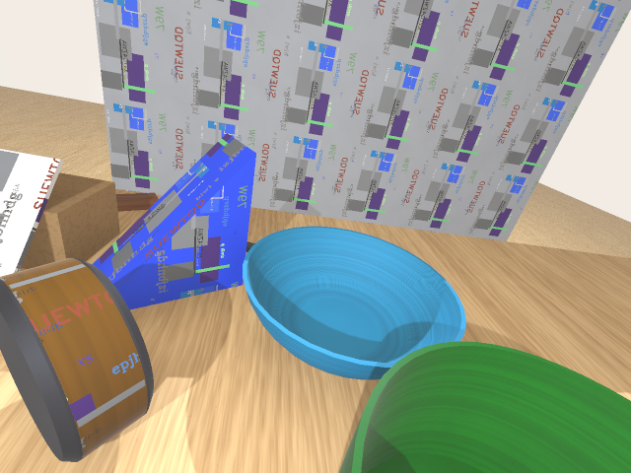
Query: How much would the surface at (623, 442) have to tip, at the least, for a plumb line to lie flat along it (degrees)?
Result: 0
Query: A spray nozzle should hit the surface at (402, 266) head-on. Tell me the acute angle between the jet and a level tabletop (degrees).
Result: 25
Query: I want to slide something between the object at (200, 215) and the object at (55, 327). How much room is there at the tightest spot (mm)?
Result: 38
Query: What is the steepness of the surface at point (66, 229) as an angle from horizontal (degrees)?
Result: 90
